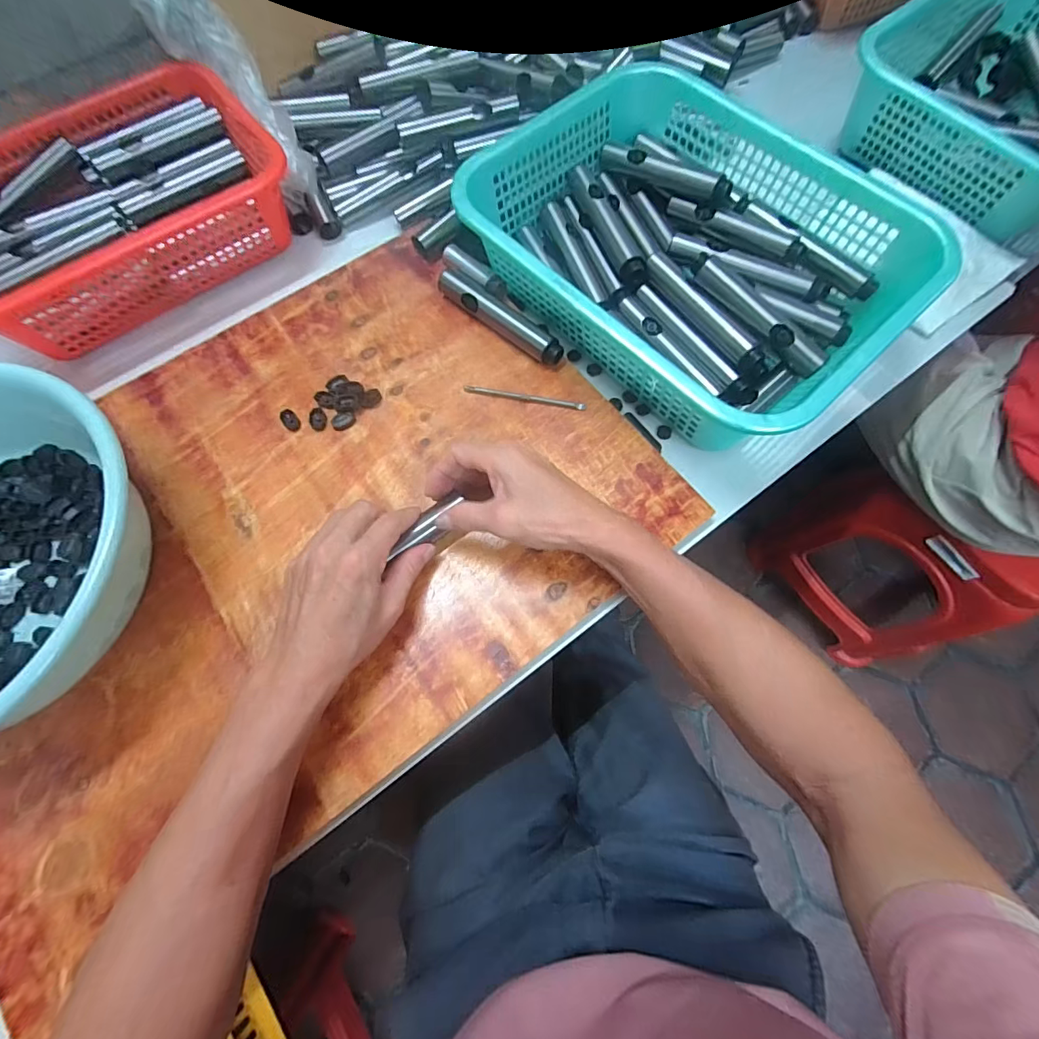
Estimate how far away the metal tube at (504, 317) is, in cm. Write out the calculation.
Edge pixels: (438, 277), (561, 360)
Actual size ≈ 15.1 cm
Size in pixels = √((561 - 438)² + (360 - 277)²) = 148 px
Focal length ≈ 470 px
Depth = focal length · actual size / size in pixels = 470 · 15.1 / 148 = 48.0 cm
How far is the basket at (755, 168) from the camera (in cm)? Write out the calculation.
Edge pixels: (545, 111), (863, 372)
Actual size ≈ 39.7 cm
Size in pixels = √((863 - 545)² + (372 - 111)²) = 411 px
Depth = focal length · actual size / size in pixels = 470 · 39.7 / 411 = 45.4 cm
